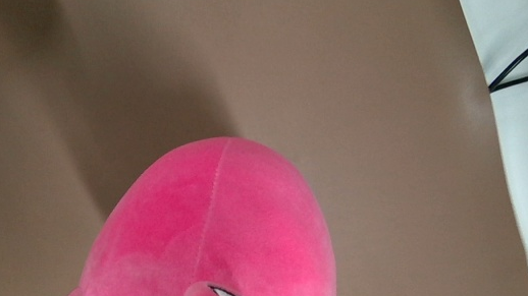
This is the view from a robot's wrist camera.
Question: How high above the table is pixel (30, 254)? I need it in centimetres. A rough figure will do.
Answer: 0 cm

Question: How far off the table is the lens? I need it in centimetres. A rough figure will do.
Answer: 44 cm

